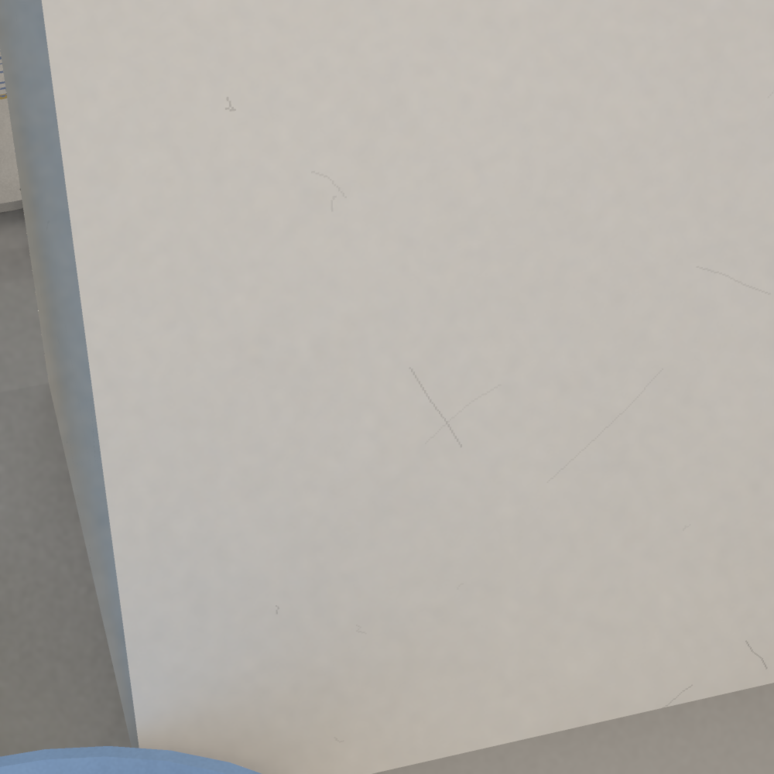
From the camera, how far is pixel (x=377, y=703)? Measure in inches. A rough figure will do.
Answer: 13 inches.
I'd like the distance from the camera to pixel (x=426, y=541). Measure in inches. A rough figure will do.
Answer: 12 inches.
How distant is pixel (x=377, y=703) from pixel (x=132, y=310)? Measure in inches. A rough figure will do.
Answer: 4 inches.
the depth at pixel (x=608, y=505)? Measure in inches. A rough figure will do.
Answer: 12 inches.
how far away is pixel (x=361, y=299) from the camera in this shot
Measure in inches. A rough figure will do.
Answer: 11 inches.
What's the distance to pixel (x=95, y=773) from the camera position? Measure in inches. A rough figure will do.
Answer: 12 inches.
